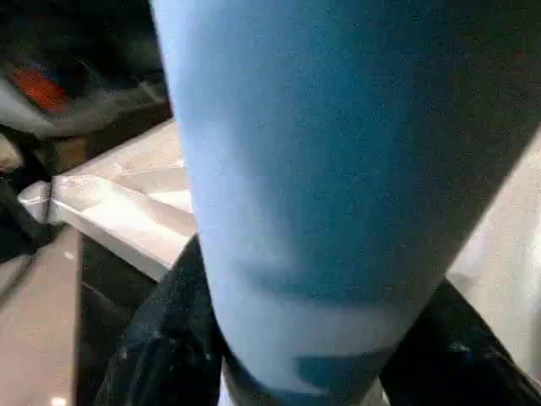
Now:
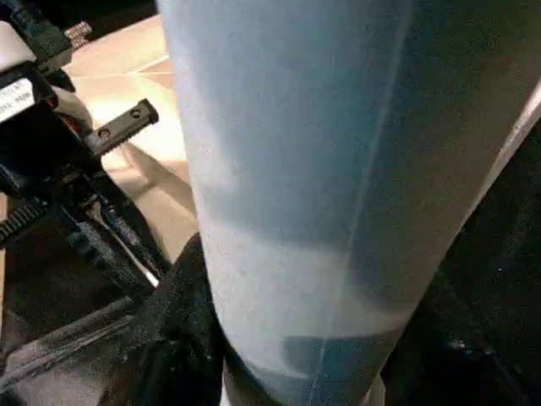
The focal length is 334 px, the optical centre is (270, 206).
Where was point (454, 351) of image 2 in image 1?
on the gripper
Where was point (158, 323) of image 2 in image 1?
on the gripper
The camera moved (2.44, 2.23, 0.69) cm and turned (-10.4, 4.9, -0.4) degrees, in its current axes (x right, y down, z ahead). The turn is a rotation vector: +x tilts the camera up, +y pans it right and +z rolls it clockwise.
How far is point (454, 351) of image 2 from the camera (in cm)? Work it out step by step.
Match in image 1: it moves with the camera, so can't triangulate
Depth ~ 6.6 cm
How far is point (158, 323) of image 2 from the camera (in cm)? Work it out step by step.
Match in image 1: it moves with the camera, so can't triangulate
Depth ~ 7.0 cm
